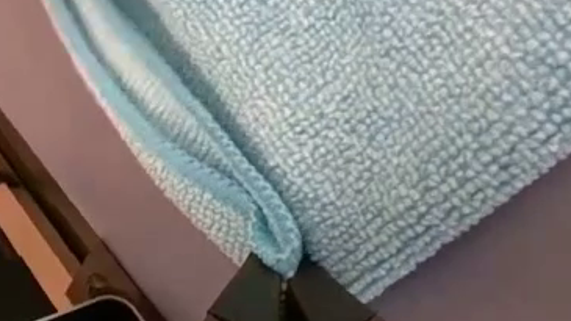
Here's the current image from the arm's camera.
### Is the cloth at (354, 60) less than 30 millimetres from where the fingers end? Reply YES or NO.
NO

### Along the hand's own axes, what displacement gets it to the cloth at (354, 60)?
17 millimetres to the right, 43 millimetres up and 15 millimetres forward

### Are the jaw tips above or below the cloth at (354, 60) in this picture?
below

